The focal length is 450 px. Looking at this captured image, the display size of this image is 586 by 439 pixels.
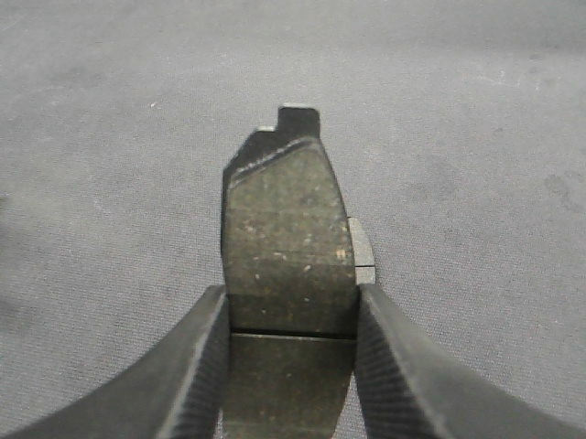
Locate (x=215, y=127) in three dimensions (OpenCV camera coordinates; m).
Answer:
(-0.092, -0.093, 0.533)

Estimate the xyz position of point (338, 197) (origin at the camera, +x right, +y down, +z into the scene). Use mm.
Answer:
(12, -2, 119)

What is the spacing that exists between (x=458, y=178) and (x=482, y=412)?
431 mm

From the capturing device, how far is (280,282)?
11.5 centimetres

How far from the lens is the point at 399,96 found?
21.21 inches

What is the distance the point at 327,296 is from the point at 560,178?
43.6cm

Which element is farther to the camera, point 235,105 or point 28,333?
point 235,105

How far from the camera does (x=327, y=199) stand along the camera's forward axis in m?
0.119

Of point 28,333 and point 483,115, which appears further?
point 483,115

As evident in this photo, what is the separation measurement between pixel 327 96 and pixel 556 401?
14.98 inches

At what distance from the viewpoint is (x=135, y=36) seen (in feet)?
2.182

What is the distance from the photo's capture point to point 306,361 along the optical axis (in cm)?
11.7

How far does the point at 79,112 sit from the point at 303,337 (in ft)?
1.777

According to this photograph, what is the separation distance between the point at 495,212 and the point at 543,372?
15.7 centimetres

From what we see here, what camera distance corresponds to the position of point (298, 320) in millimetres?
117

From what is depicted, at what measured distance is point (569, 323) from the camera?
358 millimetres

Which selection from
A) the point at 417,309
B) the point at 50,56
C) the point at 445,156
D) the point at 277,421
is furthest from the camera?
the point at 50,56

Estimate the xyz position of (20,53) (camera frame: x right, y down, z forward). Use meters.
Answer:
(-0.417, -0.234, 0.694)

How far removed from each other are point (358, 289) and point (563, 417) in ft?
0.882

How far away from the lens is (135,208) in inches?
17.96

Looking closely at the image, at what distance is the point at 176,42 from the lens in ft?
2.112

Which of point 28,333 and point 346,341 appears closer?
point 346,341

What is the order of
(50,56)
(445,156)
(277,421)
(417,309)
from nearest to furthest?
(277,421) < (417,309) < (445,156) < (50,56)
